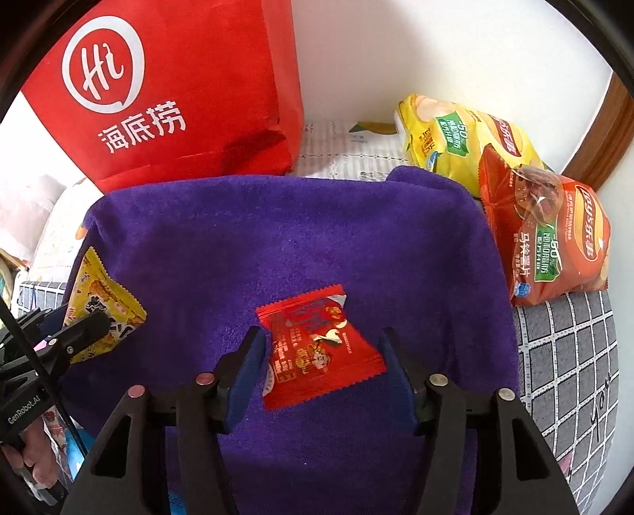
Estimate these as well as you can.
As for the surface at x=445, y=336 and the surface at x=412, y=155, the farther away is the surface at x=412, y=155.
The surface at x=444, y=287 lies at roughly 0.14 meters from the camera.
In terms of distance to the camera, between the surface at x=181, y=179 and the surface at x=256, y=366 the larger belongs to the surface at x=181, y=179.
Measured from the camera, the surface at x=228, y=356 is 0.09 meters away.
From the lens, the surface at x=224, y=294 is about 0.15 meters away.
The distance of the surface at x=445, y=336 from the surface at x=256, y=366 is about 0.11 meters.
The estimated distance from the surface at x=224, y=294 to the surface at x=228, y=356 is 0.07 meters.
